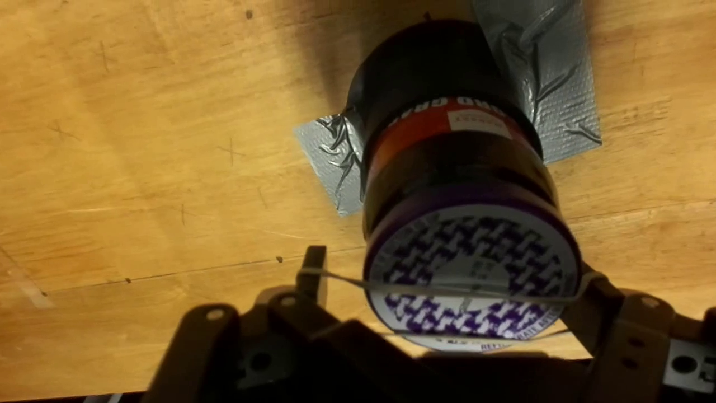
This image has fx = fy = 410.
(1) Distance of the cup located at [458, 159] from the lens?
A. 233 mm
B. 76 mm
C. 133 mm
D. 43 mm
Solution: C
(2) Tell me how much more distant point [111, 40] is than point [515, 256].
A. 227 mm
B. 158 mm
C. 109 mm
D. 76 mm
Solution: C
(3) Compare point [97, 324] with point [51, 169]: which one is closer to the camera?
A. point [51, 169]
B. point [97, 324]
Solution: A
(4) I want to know how far point [361, 50] is from the camera.
A. 120 mm
B. 65 mm
C. 223 mm
Solution: C
(5) Point [180, 317] and point [299, 169]: which of them is farther from the lens?
A. point [299, 169]
B. point [180, 317]
Solution: B
(6) How long would a straight line from the cup located at [458, 159] to point [515, 256] be?
A. 35 mm
B. 96 mm
C. 58 mm
D. 160 mm
Solution: A
